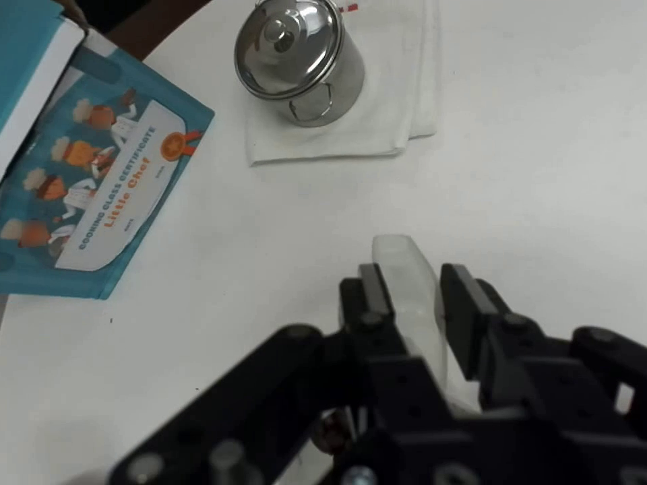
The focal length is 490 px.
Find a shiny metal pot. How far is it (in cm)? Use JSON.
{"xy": [300, 66], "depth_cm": 38.9}
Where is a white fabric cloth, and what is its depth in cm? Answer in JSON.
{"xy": [389, 116], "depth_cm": 42.9}
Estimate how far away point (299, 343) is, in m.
0.116
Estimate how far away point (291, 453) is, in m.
0.115
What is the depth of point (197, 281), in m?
0.487
